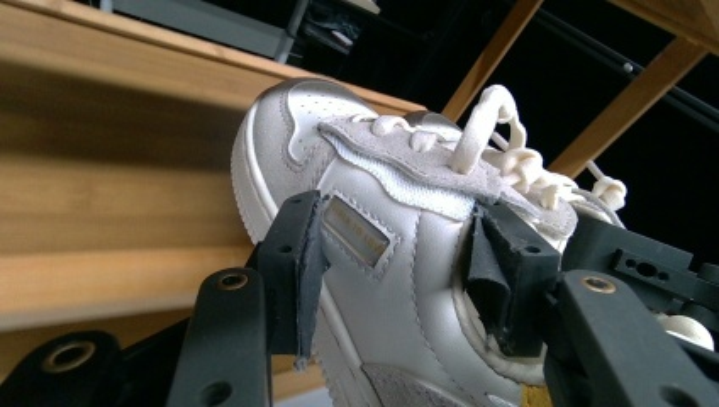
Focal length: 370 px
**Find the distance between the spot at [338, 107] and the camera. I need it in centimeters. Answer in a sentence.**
In this image, the depth of the spot at [338, 107] is roughly 15.4 cm.

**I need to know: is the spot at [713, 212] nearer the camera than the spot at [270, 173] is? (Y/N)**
N.

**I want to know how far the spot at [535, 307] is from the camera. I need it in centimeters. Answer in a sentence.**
The camera sees the spot at [535, 307] at a depth of 7.4 cm.

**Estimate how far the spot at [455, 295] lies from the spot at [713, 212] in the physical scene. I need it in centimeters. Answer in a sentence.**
The distance of the spot at [713, 212] from the spot at [455, 295] is about 116.0 cm.

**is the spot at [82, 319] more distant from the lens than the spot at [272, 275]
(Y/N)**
Y.

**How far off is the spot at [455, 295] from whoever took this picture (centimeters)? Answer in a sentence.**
The distance from the camera to the spot at [455, 295] is 8.9 cm.

